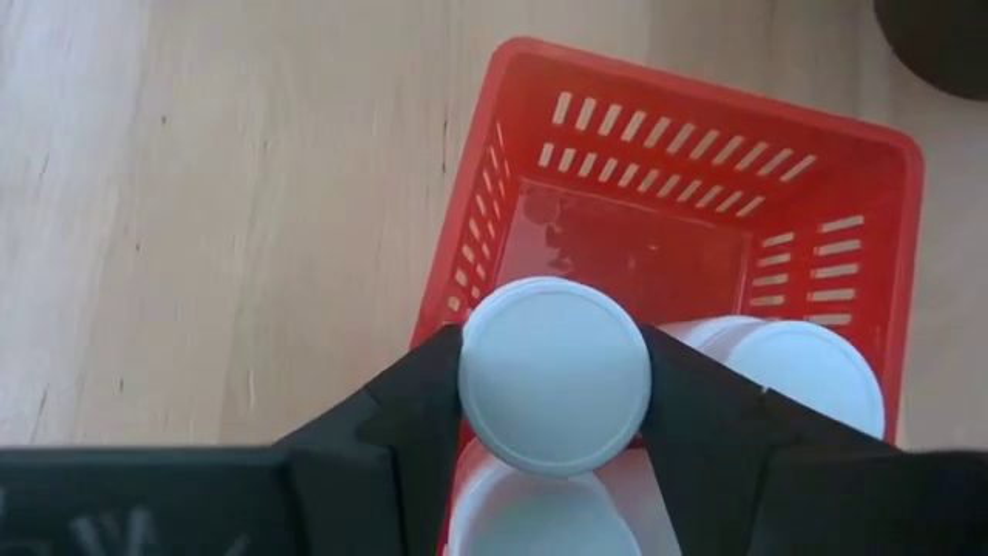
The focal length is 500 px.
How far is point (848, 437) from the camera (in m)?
0.06
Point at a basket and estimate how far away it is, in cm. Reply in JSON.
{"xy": [656, 186], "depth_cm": 16.8}
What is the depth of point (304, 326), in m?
0.17
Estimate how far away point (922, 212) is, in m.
0.18
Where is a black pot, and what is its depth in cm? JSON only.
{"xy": [934, 30], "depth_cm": 17.7}
